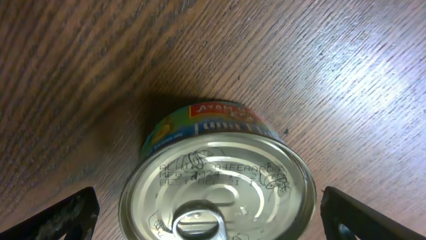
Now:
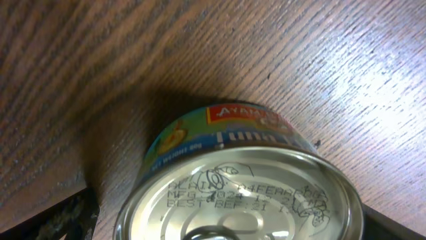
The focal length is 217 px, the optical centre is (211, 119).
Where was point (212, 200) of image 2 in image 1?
[195, 178]
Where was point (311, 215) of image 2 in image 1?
[276, 187]
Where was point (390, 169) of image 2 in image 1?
[351, 150]
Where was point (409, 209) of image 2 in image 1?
[372, 184]
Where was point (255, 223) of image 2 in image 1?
[231, 196]
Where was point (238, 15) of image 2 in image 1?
[209, 31]
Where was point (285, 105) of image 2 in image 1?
[255, 101]
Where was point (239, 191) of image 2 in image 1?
[216, 169]
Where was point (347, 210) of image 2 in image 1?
[303, 180]
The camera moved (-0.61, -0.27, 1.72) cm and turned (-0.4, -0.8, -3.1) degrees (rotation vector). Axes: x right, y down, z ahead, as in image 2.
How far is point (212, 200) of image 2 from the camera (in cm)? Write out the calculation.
In image 1: (195, 178)
Lens distortion: small
With the camera's turn undone = (195, 178) rotated by (0.4, 0.8, 3.1) degrees = (195, 175)
Parallax in y = 175 − 200 = -25 px
Pixels from centre = 175 − 119 = 56 px
Depth = (focal length × move down − pixels from centre × move ahead) ÷ parallax = (217 × (-0.27) − 56 × 1.72) ÷ (-25) = (-58.59 − 96.32) ÷ (-25) = -154.91 ÷ (-25) = 6.2 cm
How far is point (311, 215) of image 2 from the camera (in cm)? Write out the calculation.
In image 1: (276, 187)
Lens distortion: small
With the camera's turn undone = (276, 187) rotated by (0.4, 0.8, 3.1) degrees = (275, 189)
Parallax in x = 275 − 311 = -36 px
Pixels from centre = 275 − 211 = 64 px
Depth = (focal length × move right − pixels from centre × move ahead) ÷ parallax = (217 × (-0.61) − 64 × 1.72) ÷ (-36) = (-132.37 − 110.08) ÷ (-36) = -242.45 ÷ (-36) = 6.7 cm
